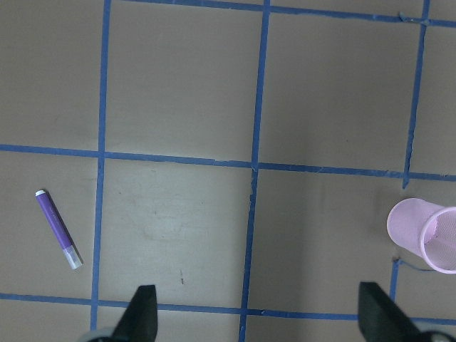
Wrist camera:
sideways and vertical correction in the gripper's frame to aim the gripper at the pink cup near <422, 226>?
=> 9.4 in to the right, 1.7 in down
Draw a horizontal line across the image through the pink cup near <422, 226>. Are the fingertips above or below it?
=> below
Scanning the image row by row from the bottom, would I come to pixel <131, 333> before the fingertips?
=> yes
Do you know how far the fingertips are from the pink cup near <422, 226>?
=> about 14.3 in
